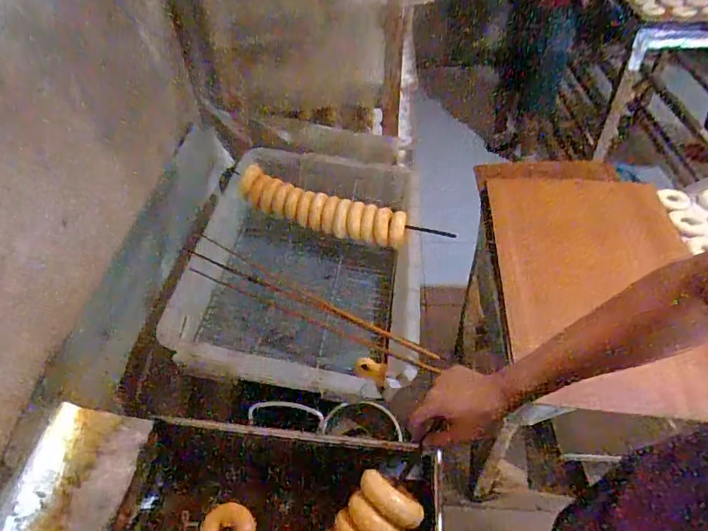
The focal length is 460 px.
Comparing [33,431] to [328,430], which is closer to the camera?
[33,431]

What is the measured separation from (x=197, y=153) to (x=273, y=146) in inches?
8.03

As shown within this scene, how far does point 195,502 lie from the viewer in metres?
0.73

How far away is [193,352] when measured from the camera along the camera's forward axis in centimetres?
85.4

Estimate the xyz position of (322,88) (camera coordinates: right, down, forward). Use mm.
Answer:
(-82, -458, 1188)

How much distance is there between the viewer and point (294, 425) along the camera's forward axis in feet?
2.75

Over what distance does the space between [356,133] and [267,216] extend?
48.9 cm

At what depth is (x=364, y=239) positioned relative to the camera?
1128 millimetres

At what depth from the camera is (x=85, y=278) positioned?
2.710 feet

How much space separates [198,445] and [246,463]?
8.5 centimetres

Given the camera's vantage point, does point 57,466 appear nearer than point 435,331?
Yes

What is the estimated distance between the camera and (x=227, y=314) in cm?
92.1

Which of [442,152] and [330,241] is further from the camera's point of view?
[442,152]

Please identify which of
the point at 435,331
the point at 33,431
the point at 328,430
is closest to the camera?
the point at 33,431

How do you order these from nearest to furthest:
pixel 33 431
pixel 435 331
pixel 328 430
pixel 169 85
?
pixel 33 431, pixel 328 430, pixel 169 85, pixel 435 331

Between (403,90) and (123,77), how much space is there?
724 millimetres

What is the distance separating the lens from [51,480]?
0.66m

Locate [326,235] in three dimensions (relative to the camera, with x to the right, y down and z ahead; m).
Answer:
(-0.067, -0.075, 1.126)

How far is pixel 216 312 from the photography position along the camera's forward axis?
35.98 inches

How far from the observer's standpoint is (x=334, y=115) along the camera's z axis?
52.77 inches

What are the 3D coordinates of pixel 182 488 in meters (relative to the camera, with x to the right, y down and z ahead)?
(-0.274, 0.356, 0.725)

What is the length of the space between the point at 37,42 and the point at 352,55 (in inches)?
24.61

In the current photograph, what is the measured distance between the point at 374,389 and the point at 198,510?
0.35 meters
